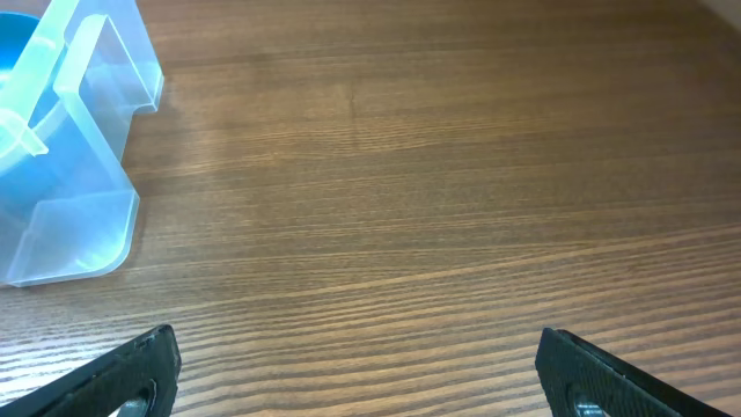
Aligning with the container @ column 81, row 73. Lateral correction? Vertical correction, in cm? Leave out the unit. Positive means right and down.
Answer:
[-18.0, -5.1]
